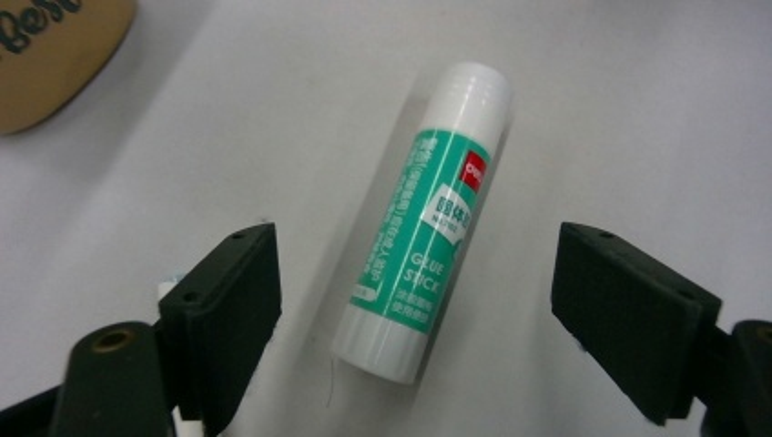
gripper aperture needed for the glue stick located at (390,314)? Answer in centimeters.

roughly 2.3 centimetres

Give me the longest visible dimension of the glue stick located at (390,314). Answer in centimeters.

roughly 9.6 centimetres

How far from the camera would you say the glue stick located at (390,314) is? Answer in centimeters.

roughly 10.4 centimetres

